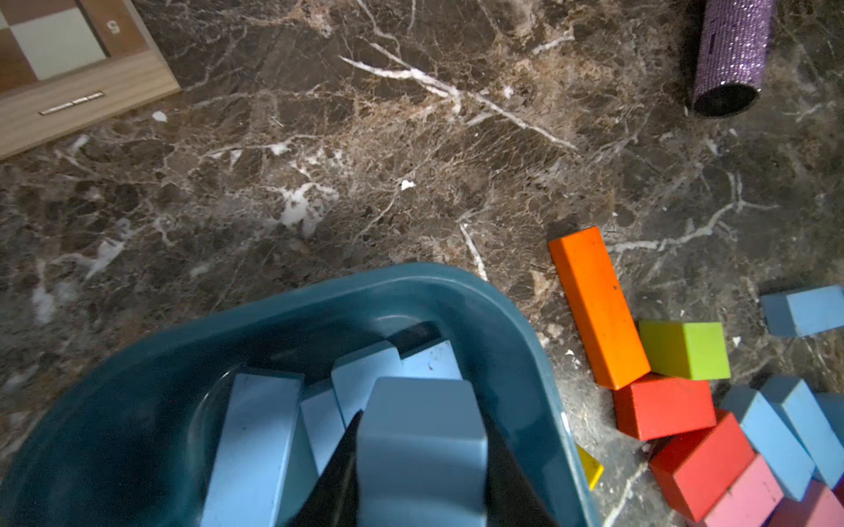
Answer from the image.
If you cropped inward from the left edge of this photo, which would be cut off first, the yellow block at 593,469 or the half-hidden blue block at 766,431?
the yellow block
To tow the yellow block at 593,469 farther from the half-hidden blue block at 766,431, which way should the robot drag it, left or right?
left
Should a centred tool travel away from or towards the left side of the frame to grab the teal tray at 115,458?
towards
